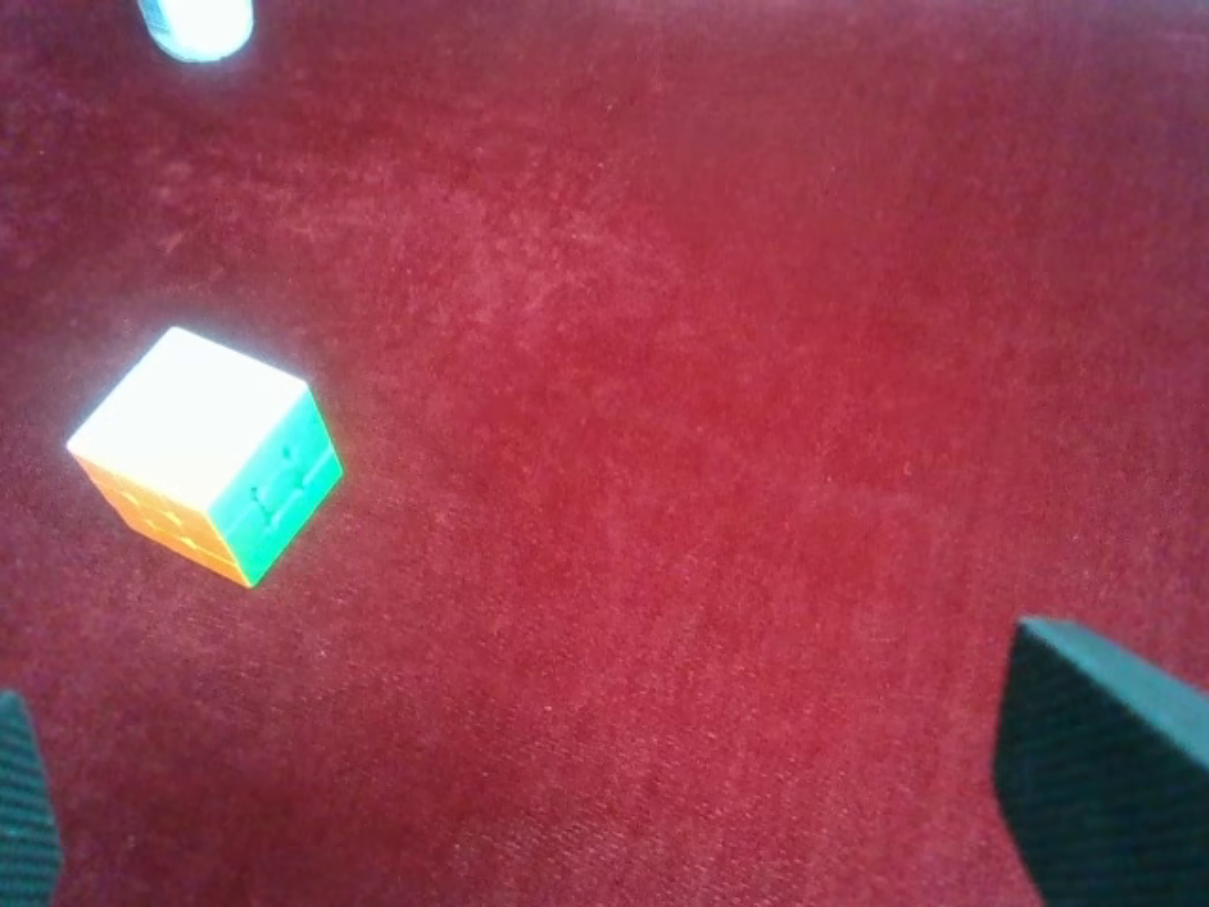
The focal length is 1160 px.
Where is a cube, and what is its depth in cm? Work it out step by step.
Location: (206, 454)
Edges: (124, 378), (305, 525)
Apparent size = √((305 - 124)² + (525 - 378)²) = 233 px
Actual size ≈ 7.8 cm
Depth = focal length · actual size / apparent size = 1160 · 7.8 / 233 = 38.8 cm
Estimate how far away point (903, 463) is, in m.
0.435
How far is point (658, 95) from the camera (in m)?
0.552
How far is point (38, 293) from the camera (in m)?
0.485
